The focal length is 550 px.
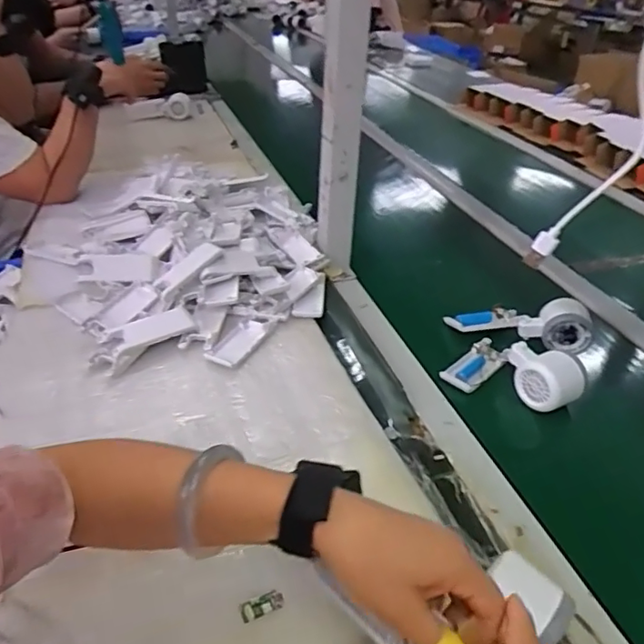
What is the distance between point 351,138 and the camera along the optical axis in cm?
70.3

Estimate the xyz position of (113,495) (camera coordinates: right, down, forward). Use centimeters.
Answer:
(-14.0, 11.6, 36.8)

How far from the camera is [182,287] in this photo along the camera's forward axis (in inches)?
27.13

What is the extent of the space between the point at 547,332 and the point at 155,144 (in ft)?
3.23

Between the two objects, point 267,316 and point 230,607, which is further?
point 267,316

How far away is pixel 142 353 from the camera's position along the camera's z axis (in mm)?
621

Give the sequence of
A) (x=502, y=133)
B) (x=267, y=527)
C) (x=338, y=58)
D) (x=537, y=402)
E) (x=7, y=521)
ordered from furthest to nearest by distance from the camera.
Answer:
1. (x=502, y=133)
2. (x=338, y=58)
3. (x=537, y=402)
4. (x=267, y=527)
5. (x=7, y=521)

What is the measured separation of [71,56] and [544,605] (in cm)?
186.2

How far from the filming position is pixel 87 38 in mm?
2096

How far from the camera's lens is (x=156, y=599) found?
39.2 centimetres

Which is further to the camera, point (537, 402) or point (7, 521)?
point (537, 402)

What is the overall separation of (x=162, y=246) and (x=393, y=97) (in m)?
1.67

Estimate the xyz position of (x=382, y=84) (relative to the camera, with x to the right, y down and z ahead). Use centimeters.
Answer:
(23.5, -92.4, 213.5)

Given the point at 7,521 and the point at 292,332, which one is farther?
the point at 292,332

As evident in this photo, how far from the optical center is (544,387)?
58.5 cm

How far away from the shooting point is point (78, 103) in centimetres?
92.1

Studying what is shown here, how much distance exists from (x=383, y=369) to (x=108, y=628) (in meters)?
0.37

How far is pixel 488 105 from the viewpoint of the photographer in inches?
62.94

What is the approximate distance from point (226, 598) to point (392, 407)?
0.871 feet

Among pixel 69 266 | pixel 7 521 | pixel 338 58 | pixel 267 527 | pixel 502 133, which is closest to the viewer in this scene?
pixel 7 521

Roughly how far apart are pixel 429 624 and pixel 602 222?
3.404 ft

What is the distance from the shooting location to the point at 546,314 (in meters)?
0.69

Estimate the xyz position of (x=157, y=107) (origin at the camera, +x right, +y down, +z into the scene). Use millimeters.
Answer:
(-414, -541, 1387)
